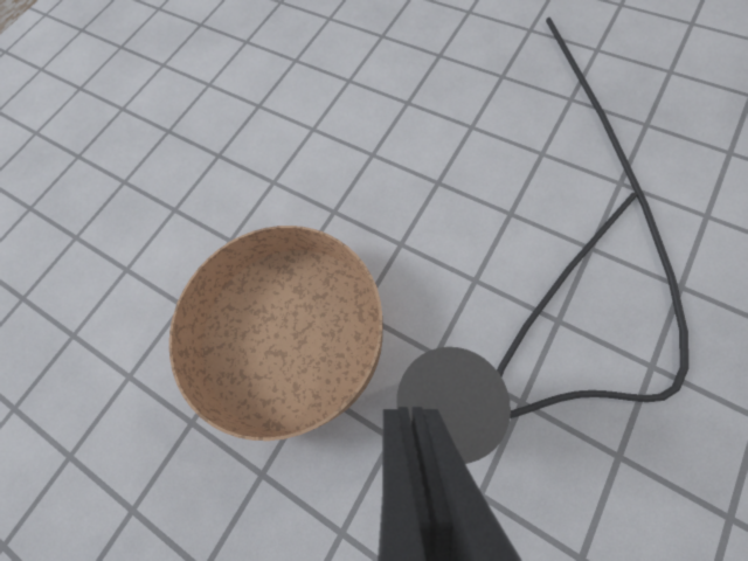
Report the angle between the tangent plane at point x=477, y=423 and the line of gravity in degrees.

90 deg

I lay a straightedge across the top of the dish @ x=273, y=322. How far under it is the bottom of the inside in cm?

2.7 cm

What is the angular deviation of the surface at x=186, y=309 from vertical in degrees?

3 deg

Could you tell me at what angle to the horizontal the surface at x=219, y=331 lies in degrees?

0 deg

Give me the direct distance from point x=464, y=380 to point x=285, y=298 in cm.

13.0 cm

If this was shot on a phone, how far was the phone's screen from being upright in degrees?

70 deg

